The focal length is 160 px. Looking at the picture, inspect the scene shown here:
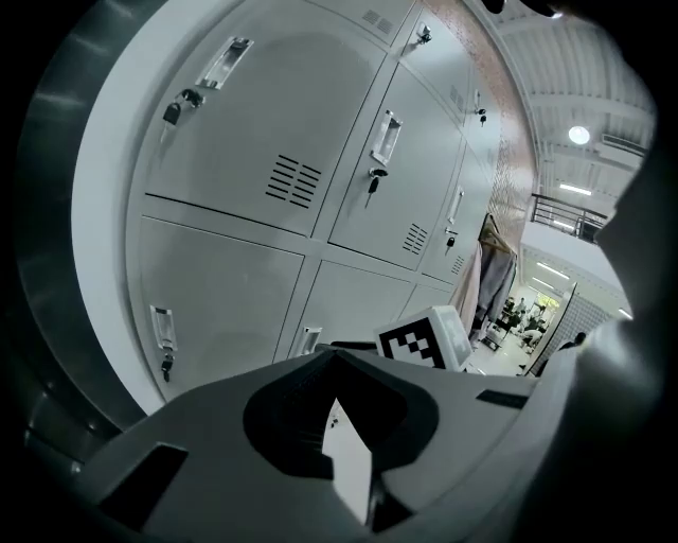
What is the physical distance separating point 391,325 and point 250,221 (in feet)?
0.724

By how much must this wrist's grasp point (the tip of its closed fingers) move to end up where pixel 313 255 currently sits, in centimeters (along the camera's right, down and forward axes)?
(-4.7, -7.6, 15.2)

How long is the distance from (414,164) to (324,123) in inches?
7.64

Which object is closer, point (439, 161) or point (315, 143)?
point (315, 143)

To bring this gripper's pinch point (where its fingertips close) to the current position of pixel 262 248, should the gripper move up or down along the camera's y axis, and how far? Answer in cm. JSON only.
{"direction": "up", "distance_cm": 8.3}

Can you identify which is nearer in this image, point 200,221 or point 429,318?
point 429,318

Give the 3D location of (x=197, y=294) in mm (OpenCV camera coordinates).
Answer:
(-222, 41, 206)

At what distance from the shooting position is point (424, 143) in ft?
0.857

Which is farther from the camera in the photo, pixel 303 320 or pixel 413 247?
pixel 413 247

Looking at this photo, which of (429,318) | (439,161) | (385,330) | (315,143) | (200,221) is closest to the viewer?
(429,318)

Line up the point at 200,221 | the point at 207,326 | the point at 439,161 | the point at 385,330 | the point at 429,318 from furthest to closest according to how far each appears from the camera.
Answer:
the point at 439,161, the point at 207,326, the point at 200,221, the point at 385,330, the point at 429,318

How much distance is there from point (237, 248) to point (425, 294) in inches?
19.24

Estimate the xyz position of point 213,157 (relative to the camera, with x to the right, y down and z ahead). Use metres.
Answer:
(-0.161, -0.145, 0.153)

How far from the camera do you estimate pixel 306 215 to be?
0.767 feet

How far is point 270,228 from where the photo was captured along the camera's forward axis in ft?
0.722

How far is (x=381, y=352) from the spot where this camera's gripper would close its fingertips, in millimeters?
55

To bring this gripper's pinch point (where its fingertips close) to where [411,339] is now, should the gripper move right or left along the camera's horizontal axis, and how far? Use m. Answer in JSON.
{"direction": "right", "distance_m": 0.058}

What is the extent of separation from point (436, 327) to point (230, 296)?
0.281m

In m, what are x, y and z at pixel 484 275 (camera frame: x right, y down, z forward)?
(1.179, 0.054, 1.006)

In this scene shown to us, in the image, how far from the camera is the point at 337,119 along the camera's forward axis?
0.191 m

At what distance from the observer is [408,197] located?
0.966 ft

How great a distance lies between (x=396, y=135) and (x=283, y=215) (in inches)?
9.95

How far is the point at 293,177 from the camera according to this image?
0.674 ft

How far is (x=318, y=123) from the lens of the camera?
0.185 metres

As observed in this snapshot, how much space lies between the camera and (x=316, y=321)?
1.041ft

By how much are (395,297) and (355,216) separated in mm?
236

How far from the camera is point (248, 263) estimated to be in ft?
0.738
